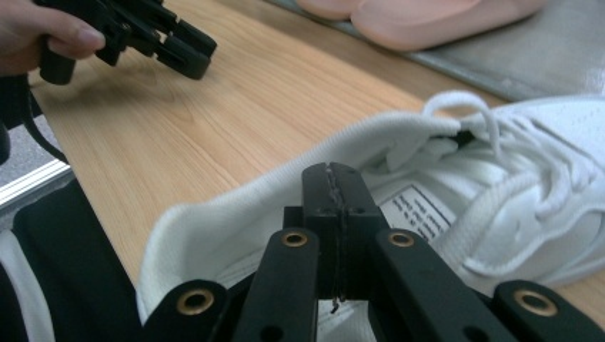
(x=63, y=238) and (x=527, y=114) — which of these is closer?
(x=527, y=114)

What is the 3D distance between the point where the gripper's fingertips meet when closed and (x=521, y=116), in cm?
10.5

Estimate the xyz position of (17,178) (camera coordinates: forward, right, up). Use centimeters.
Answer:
(113.4, -104.4, -3.3)

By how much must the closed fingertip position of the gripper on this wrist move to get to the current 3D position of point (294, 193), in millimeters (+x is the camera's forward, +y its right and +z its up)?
(4, -11, -2)

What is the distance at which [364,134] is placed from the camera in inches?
4.10

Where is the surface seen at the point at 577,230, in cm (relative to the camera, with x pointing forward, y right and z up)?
(11.5, 10.3, -2.3)

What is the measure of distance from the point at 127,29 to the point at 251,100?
4.30 inches

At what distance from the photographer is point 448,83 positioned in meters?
0.279

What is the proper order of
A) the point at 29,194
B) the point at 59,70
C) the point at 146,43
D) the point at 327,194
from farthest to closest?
1. the point at 29,194
2. the point at 59,70
3. the point at 146,43
4. the point at 327,194

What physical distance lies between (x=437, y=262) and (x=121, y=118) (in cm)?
30.0

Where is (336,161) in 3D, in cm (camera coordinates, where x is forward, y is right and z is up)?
(11.5, 1.3, 0.3)

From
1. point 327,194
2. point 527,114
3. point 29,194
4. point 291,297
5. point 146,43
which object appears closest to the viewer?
point 291,297

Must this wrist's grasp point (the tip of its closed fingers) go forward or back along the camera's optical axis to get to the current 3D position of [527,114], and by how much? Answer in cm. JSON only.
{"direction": "forward", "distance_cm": 3.5}

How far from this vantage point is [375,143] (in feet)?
0.323

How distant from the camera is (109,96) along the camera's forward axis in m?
0.307

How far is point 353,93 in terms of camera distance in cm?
28.1

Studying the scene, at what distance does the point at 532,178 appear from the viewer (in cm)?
10.7

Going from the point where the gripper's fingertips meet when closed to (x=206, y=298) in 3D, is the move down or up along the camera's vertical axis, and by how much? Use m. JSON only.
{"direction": "down", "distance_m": 0.017}

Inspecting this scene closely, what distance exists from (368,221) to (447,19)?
28.3cm

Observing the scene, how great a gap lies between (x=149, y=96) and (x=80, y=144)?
0.075m

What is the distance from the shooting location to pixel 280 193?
0.121m

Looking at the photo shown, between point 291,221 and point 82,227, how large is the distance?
28.7cm

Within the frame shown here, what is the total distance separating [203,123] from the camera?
27.1cm

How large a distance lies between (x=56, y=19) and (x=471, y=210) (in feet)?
0.955

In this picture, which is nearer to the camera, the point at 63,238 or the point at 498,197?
the point at 498,197

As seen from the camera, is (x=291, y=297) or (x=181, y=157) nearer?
(x=291, y=297)

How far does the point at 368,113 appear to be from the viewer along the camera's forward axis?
0.862 ft
